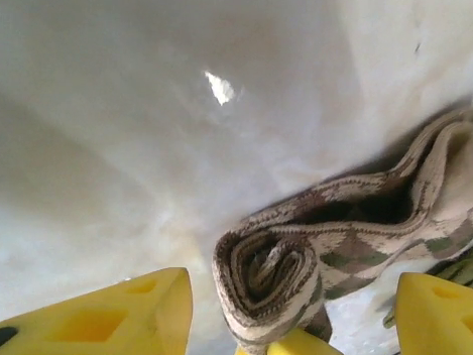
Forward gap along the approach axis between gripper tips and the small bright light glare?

Looks like 1.2 cm.

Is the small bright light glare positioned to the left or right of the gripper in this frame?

Going by the photo, left.

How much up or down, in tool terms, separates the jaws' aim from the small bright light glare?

Roughly 4.6 cm up.

